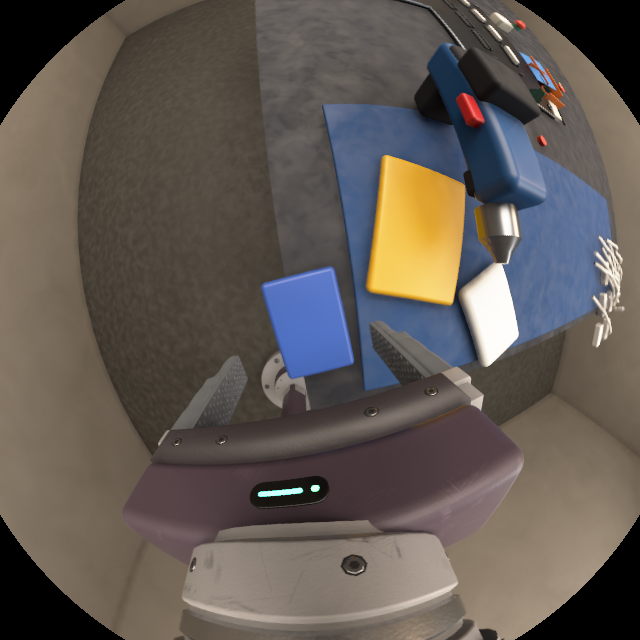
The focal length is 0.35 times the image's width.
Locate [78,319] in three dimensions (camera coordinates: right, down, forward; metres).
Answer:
(-1.523, -0.003, 0.835)

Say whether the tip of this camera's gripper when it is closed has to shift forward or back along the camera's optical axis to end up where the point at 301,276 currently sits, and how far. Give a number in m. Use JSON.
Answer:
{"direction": "forward", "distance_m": 0.073}

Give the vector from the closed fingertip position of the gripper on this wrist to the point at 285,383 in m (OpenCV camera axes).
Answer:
(-0.148, 0.266, 0.823)

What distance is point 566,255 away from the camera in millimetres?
281

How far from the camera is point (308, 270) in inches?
10.48

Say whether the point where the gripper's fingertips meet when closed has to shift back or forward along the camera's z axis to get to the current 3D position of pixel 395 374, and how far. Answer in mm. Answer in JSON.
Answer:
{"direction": "back", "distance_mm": 49}

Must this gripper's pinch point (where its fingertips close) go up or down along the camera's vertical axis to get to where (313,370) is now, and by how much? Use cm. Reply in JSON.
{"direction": "down", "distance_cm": 3.8}

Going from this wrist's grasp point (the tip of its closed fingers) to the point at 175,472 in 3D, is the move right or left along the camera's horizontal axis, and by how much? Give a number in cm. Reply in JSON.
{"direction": "left", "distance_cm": 3.3}

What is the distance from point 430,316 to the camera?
286 mm

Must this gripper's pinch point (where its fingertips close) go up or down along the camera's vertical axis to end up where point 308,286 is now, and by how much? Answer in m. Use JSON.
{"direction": "up", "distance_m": 0.066}

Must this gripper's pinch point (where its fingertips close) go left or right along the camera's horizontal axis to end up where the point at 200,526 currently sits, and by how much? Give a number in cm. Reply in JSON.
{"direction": "left", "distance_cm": 1.6}

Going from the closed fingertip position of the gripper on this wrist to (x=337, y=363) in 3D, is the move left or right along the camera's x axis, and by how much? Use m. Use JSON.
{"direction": "right", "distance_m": 0.034}

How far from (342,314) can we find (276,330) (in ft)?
0.27

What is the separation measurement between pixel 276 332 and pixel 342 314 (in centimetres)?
8.3

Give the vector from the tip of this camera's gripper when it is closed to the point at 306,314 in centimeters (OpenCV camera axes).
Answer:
(-0.5, -3.4, 8.4)

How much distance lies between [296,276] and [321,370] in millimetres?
123

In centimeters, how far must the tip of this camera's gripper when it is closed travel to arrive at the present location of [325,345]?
9.7

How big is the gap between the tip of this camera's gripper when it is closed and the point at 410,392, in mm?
123

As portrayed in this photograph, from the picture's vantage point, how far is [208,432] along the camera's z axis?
0.224 feet

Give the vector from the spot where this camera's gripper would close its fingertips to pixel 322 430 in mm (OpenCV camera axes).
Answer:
(12, 6, -122)
